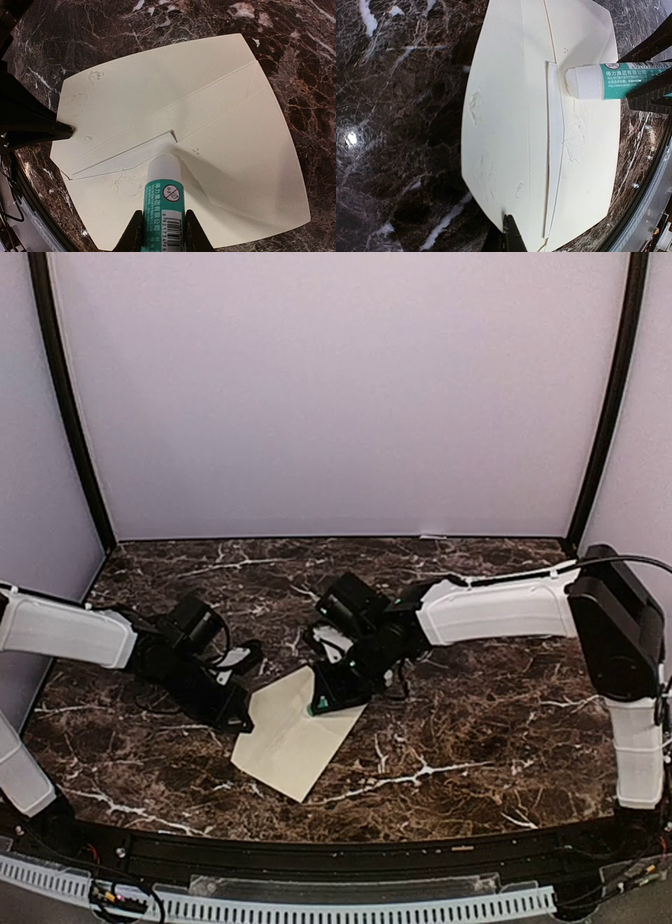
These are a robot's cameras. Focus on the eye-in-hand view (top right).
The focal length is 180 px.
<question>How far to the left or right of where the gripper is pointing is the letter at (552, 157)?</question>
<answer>Right by 3.1 cm</answer>
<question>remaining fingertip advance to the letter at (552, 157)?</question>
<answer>3.1 cm</answer>
